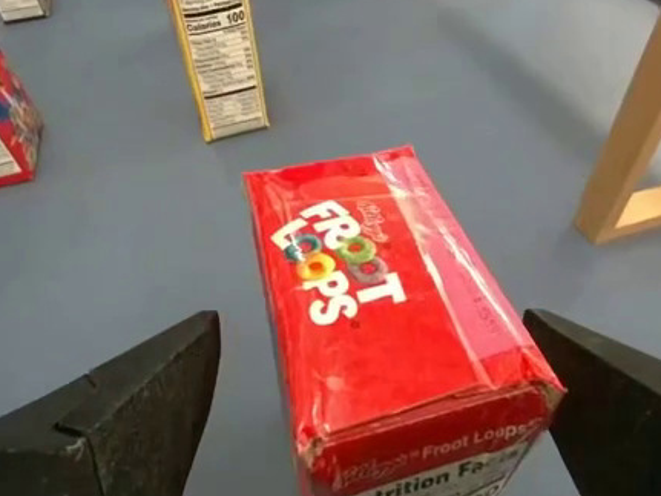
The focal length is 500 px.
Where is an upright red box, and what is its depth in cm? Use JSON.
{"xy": [387, 317], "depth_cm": 8.0}
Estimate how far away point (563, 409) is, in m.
0.090
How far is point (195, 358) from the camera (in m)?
0.091
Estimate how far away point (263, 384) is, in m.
0.211
